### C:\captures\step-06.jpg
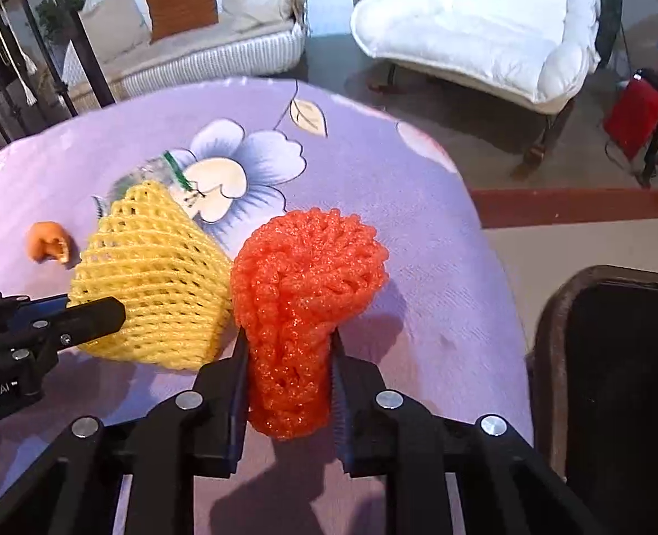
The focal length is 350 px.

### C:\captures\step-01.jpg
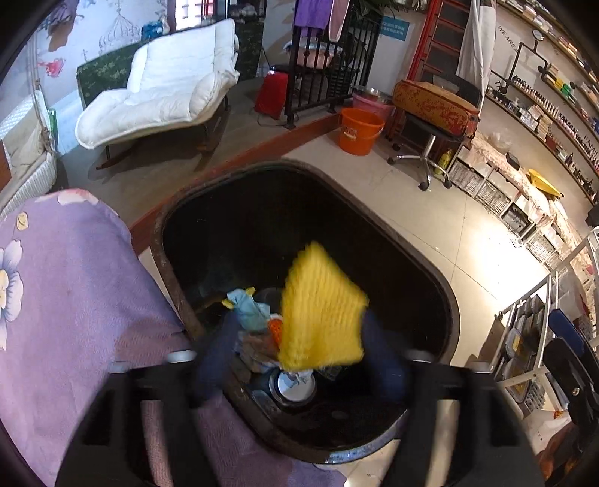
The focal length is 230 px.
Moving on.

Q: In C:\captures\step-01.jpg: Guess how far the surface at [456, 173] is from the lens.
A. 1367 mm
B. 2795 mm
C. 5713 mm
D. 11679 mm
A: A. 1367 mm
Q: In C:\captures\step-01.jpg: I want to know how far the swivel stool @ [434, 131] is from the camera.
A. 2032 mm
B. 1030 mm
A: B. 1030 mm
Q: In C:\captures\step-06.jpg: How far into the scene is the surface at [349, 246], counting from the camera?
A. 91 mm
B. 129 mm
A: B. 129 mm
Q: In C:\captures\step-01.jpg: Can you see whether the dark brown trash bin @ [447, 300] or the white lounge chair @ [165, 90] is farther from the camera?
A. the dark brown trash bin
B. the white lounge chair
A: B. the white lounge chair
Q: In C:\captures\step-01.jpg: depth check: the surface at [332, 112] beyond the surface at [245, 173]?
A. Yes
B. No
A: A. Yes
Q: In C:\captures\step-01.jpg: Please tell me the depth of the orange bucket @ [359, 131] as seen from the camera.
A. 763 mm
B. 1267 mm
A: B. 1267 mm
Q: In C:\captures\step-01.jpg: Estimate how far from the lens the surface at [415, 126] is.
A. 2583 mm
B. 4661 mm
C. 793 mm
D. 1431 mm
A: D. 1431 mm
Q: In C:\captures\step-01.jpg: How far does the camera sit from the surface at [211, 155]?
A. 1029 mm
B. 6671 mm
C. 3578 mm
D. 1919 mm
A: A. 1029 mm
